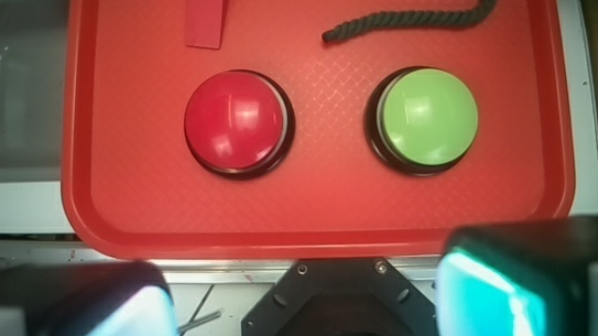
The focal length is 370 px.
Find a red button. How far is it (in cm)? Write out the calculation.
Position in the image: (238, 120)
Endpoints: (231, 72), (243, 177)
Apparent span = √((243 − 231)² + (177 − 72)²) = 106 px
Physical span ≈ 8.1 cm
Depth = focal length × physical span / apparent span = 370 × 8.1 / 106 = 28.3 cm
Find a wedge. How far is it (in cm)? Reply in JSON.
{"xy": [206, 7], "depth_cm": 30.1}
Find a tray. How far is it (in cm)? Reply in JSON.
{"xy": [97, 214], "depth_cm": 29.3}
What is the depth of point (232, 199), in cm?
29.5
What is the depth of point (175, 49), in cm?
30.6
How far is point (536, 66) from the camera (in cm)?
30.8
